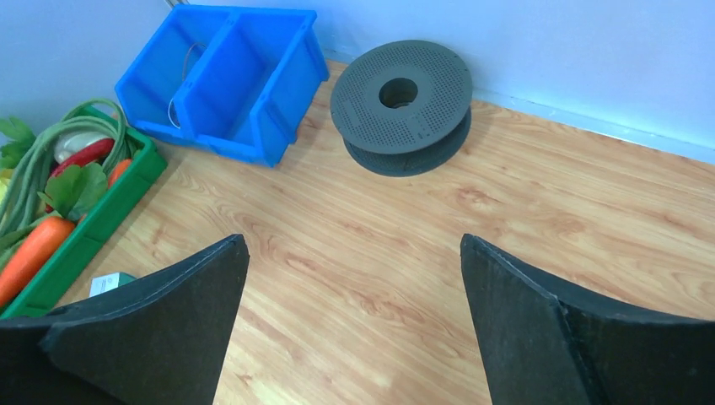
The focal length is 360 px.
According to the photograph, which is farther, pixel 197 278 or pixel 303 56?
pixel 303 56

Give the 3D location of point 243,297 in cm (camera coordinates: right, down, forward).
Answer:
(-15.5, 13.5, 50.5)

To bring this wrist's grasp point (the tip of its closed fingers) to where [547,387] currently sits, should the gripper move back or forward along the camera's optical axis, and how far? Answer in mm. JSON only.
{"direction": "back", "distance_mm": 68}

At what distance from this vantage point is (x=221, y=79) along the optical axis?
603 millimetres

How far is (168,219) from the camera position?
60.0cm

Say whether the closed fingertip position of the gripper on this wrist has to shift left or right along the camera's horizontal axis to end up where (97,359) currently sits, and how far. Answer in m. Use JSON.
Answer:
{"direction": "left", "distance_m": 0.040}

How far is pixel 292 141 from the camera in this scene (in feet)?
1.951

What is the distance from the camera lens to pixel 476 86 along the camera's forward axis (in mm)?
561

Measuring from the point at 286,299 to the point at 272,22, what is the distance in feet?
1.453

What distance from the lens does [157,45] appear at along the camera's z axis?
64.7 centimetres

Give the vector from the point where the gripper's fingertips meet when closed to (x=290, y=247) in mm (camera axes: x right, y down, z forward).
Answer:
(-85, 50, 370)

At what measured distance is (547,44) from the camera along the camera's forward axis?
442 mm

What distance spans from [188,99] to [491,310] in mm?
565

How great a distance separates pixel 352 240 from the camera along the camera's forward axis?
1.643 feet

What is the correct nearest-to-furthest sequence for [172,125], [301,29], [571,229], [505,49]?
[571,229] < [505,49] < [301,29] < [172,125]

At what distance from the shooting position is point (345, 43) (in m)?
0.655

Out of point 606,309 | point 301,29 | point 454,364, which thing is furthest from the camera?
point 301,29

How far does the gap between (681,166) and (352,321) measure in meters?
0.443

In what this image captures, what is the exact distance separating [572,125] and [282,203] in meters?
0.428

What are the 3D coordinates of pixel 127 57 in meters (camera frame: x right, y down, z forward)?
(-0.504, -0.318, 0.798)

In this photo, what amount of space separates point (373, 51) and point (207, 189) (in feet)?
1.150

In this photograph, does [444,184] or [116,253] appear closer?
[444,184]

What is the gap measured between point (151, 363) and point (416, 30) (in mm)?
562

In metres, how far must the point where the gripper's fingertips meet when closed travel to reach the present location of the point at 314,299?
0.351

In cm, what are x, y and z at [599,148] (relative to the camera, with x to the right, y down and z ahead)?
(32.1, -6.8, 46.8)

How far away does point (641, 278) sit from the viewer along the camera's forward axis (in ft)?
1.294

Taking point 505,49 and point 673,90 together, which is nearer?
point 673,90
